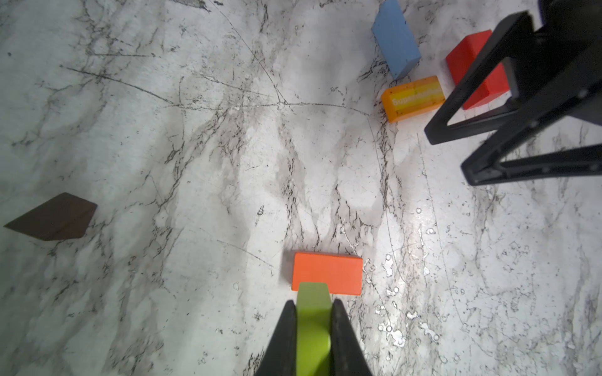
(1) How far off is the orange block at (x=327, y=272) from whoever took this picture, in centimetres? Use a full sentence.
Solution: From the lens, the orange block at (x=327, y=272) is about 17.8 centimetres away.
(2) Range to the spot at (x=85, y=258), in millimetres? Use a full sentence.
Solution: The spot at (x=85, y=258) has a depth from the camera of 172 millimetres.
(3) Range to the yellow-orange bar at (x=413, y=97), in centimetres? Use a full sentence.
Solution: In camera coordinates, the yellow-orange bar at (x=413, y=97) has a depth of 20.6 centimetres.
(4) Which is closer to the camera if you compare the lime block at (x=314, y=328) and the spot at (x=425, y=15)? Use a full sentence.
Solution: Between the lime block at (x=314, y=328) and the spot at (x=425, y=15), the one that comes first in depth is the lime block at (x=314, y=328).
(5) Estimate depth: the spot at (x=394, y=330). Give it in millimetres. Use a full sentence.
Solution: The distance between the lens and the spot at (x=394, y=330) is 194 millimetres.
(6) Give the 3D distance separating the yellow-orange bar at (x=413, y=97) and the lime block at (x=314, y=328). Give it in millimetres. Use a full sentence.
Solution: The vector from the yellow-orange bar at (x=413, y=97) to the lime block at (x=314, y=328) has a length of 210 millimetres.
